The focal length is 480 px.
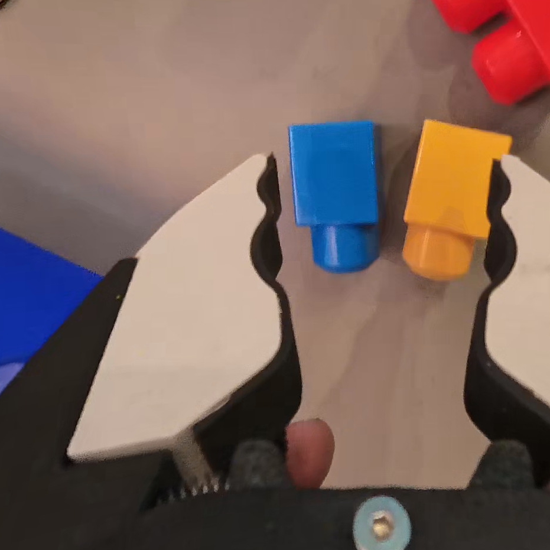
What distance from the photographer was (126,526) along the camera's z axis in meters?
0.059

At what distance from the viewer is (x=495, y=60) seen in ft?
0.476

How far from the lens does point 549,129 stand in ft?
0.546

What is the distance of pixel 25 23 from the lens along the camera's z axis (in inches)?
8.91

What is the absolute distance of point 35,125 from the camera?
238 mm

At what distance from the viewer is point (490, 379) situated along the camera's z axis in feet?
0.220

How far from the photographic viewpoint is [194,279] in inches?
3.61

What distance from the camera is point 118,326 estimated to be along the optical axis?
8.6cm

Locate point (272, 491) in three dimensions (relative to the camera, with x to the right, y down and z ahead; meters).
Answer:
(0.001, 0.023, 0.058)

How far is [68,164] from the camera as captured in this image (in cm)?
23.8
